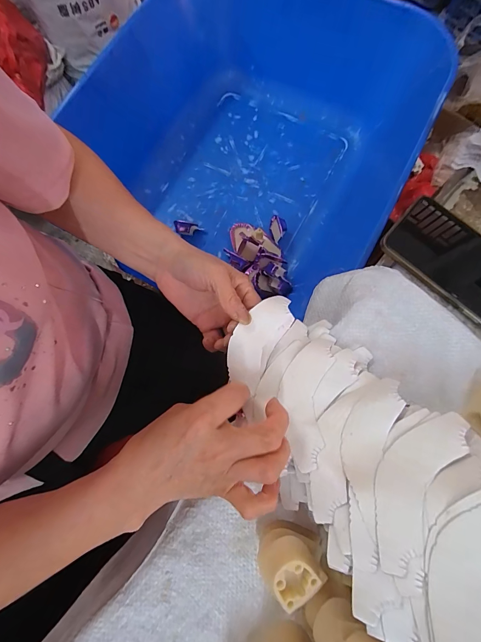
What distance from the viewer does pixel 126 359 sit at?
1.252ft

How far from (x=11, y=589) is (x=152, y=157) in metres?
0.690

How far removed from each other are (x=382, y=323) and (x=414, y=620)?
21.7 cm

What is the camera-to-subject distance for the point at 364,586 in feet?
0.643

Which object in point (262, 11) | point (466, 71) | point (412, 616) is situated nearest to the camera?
point (412, 616)

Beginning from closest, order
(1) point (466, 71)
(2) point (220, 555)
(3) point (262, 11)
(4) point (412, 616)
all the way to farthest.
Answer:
(4) point (412, 616) < (2) point (220, 555) < (3) point (262, 11) < (1) point (466, 71)

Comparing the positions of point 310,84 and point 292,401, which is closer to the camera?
point 292,401

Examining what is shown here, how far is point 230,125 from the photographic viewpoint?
0.673 meters

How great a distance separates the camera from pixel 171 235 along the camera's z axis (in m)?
0.304

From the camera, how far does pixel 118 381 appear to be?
374mm

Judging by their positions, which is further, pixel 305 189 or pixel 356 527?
pixel 305 189

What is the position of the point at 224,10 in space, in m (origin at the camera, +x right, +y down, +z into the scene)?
(-0.032, -0.588, 0.605)

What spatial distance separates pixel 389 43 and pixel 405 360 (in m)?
0.574

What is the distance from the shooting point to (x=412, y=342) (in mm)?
298

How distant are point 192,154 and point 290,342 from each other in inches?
21.55

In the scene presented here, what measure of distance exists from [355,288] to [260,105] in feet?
1.870

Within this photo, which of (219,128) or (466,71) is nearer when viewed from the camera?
(219,128)

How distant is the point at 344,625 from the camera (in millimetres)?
199

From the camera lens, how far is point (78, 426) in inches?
13.67

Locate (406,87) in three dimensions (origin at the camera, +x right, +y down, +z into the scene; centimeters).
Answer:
(29.2, -41.1, 56.3)

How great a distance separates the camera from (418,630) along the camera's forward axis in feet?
0.603

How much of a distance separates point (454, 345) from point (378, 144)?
49.9cm

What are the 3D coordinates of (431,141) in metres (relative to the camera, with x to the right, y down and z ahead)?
(0.573, -0.536, 0.953)
